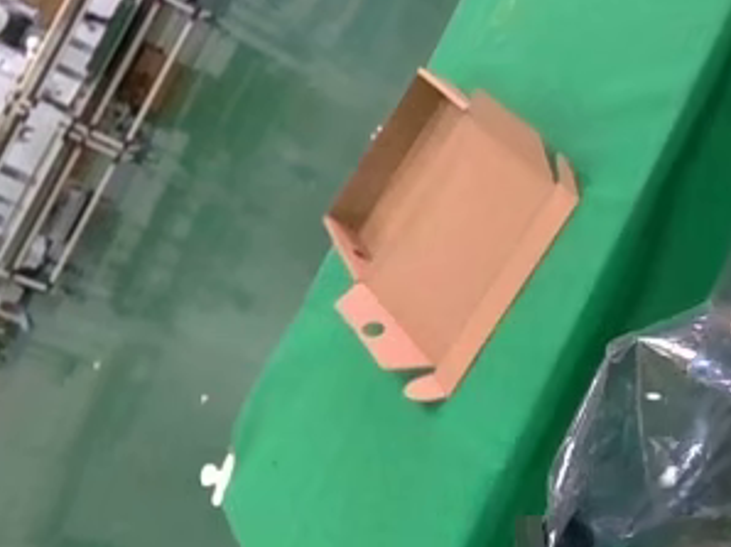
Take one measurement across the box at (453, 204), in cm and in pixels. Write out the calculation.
True span ~ 29.7 cm
Edge pixels: (363, 340), (513, 116)
Span in pixels = sqrt((513 - 363)**2 + (340 - 116)**2) = 270 px
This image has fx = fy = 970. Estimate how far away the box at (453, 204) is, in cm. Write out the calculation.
Depth = focal length * true span / span in pixels = 970 * 29.7 / 270 = 106.7 cm
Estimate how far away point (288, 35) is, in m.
5.480
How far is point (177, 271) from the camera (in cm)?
506.0
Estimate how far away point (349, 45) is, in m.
4.584
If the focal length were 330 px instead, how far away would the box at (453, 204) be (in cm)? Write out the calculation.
Depth = focal length * true span / span in pixels = 330 * 29.7 / 270 = 36.3 cm
